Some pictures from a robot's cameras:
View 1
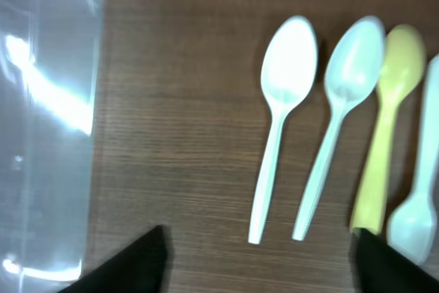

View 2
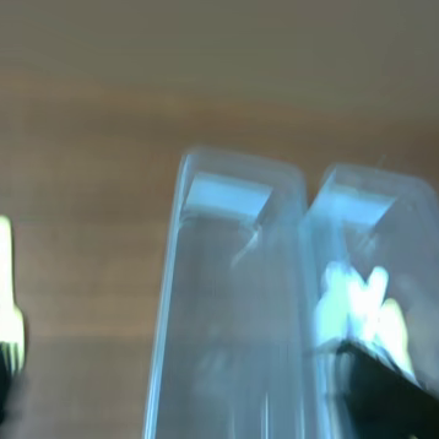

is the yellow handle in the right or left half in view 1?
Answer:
right
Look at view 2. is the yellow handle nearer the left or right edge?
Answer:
left
